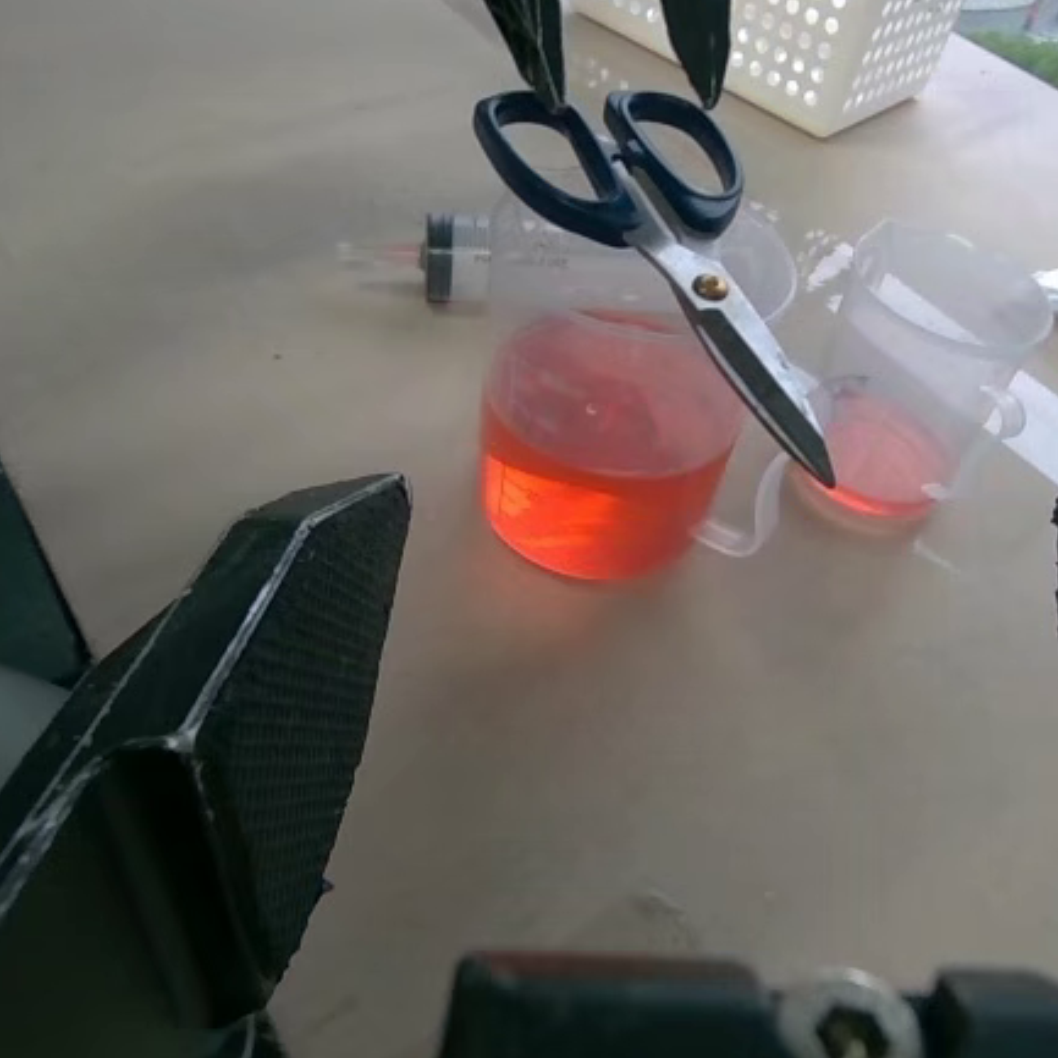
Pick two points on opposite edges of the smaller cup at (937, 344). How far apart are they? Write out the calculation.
Physical size ≈ 10.7 cm
Opposite edges: (885, 530), (966, 243)
Apparent size = sqrt((966 - 885)^2 + (530 - 243)^2) = 298 px
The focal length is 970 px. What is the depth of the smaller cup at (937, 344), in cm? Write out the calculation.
Depth = focal length * physical size / apparent size = 970 * 10.7 / 298 = 34.8 cm
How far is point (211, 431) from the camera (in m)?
0.327
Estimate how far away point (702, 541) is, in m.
0.335
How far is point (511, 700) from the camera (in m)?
0.277
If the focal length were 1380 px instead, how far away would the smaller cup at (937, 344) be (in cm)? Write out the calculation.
Depth = focal length * physical size / apparent size = 1380 * 10.7 / 298 = 49.6 cm
